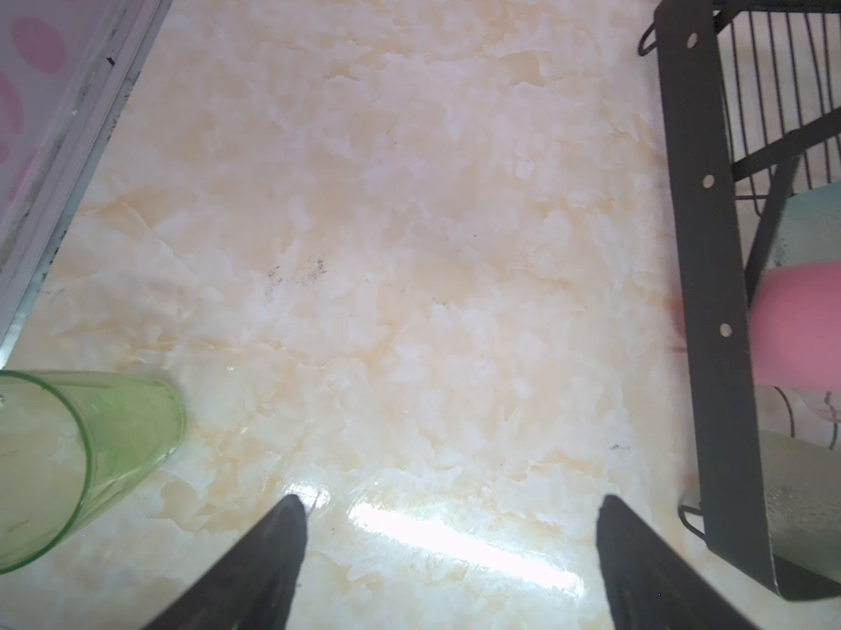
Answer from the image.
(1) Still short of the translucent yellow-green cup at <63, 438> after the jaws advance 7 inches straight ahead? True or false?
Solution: False.
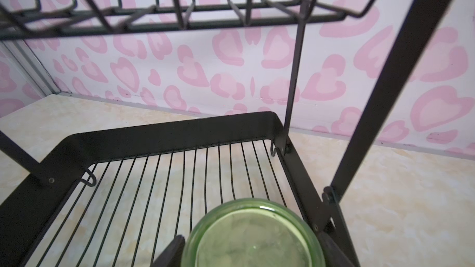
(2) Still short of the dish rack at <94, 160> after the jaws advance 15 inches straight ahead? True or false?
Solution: False.
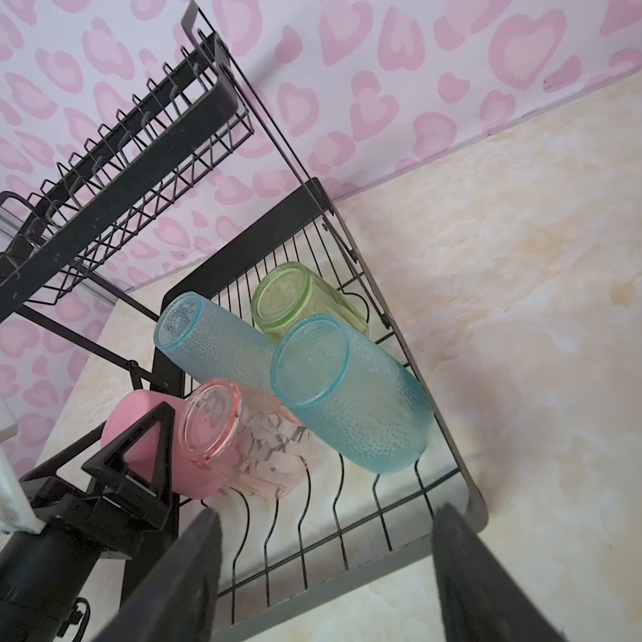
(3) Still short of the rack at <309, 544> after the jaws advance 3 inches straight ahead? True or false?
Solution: True.
